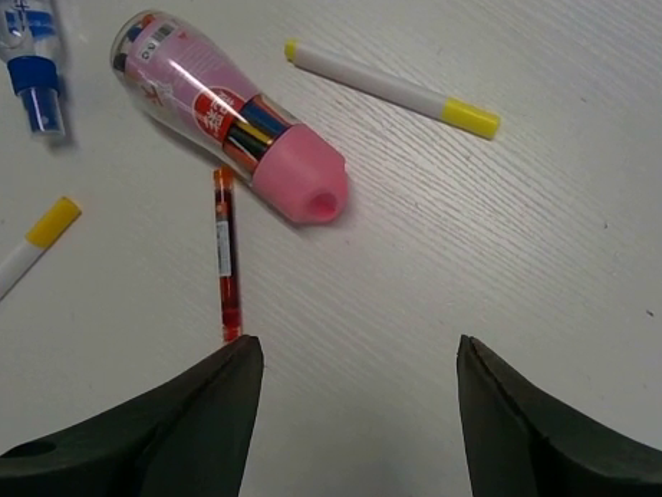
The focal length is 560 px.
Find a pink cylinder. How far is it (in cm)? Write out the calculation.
Position in the image: (231, 119)
Opposite edges: (120, 30), (345, 210)
Size in the image = sqrt((345 - 120)**2 + (210 - 30)**2) = 288 px
Real size ~ 13.9 cm
Distance = focal length * real size / size in the image = 560 * 13.9 / 288 = 27.0 cm
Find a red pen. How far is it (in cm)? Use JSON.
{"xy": [226, 257], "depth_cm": 30.4}
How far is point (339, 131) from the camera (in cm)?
30.7
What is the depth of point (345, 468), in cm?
30.5
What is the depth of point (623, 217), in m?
0.30
